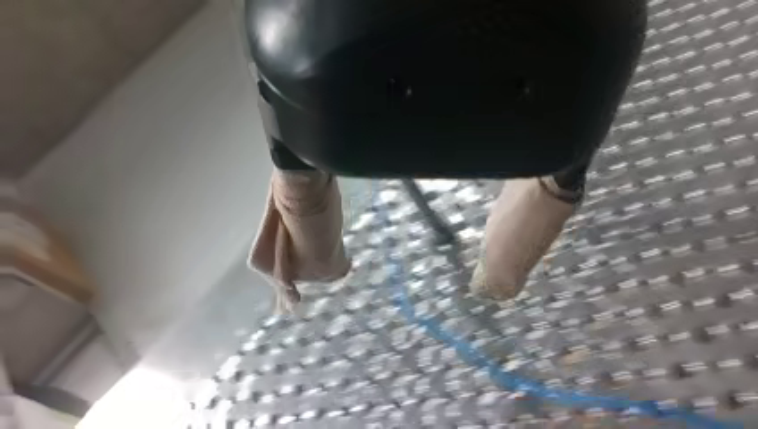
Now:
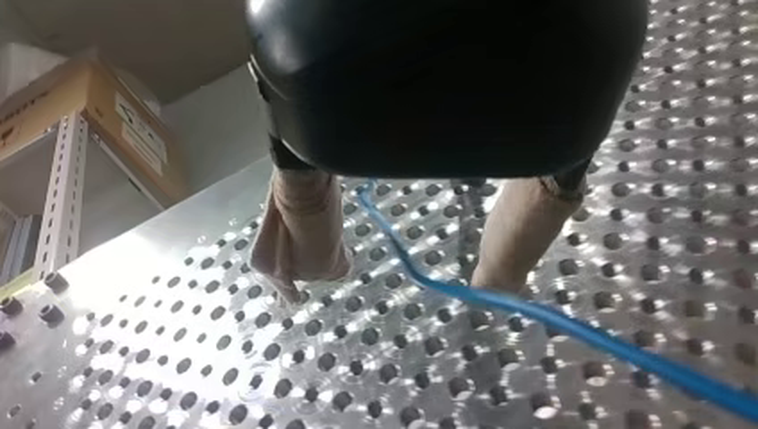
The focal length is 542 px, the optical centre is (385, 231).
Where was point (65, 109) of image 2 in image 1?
out of view
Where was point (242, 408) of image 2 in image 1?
out of view
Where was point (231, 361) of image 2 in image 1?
out of view
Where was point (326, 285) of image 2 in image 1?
[363, 367]
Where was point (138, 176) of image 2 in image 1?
[26, 270]
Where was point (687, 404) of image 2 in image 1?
[681, 385]
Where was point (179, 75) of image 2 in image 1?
[24, 147]
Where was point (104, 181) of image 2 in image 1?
out of view
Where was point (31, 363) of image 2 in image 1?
out of view
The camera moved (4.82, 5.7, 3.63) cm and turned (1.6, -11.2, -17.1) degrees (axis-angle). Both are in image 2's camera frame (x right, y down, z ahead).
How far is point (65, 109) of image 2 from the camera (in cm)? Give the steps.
In image 1: out of view, so can't triangulate
Depth by eye ≈ 135.2 cm
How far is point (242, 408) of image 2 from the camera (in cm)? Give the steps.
In image 1: out of view, so can't triangulate
Depth by eye ≈ 21.6 cm
